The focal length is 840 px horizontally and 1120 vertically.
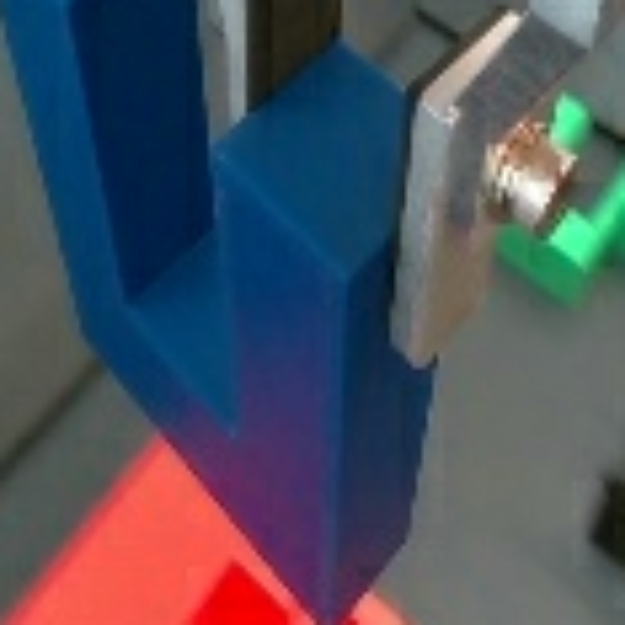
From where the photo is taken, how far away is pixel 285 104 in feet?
0.482

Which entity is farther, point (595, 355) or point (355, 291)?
point (595, 355)

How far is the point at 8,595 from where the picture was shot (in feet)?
1.411

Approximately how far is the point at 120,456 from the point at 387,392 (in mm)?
345

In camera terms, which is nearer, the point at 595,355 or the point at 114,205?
the point at 114,205

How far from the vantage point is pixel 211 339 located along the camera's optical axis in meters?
0.205

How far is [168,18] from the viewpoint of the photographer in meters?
0.181

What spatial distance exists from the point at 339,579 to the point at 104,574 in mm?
223

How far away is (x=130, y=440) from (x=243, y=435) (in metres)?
0.312

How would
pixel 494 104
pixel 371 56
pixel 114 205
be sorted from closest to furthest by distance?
1. pixel 494 104
2. pixel 114 205
3. pixel 371 56

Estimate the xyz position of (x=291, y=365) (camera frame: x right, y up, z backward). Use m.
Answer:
(-0.004, -0.007, -0.152)

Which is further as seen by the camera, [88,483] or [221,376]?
[88,483]

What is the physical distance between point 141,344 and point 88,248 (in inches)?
0.87

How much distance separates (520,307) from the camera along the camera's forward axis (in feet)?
1.758

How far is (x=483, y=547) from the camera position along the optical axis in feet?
1.474

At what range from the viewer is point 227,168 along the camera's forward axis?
0.139 metres

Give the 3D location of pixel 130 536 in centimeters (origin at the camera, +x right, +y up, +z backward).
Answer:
(-8.6, -8.0, -38.9)

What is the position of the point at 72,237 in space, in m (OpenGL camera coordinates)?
(-0.061, 0.014, -0.214)

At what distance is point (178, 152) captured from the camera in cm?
20.1

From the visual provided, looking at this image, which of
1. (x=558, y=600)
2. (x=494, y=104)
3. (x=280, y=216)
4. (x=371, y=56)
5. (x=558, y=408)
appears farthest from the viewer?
(x=371, y=56)

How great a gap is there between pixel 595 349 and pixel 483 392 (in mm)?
77

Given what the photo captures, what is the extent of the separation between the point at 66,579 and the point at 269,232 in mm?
281

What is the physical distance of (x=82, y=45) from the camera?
0.167 meters
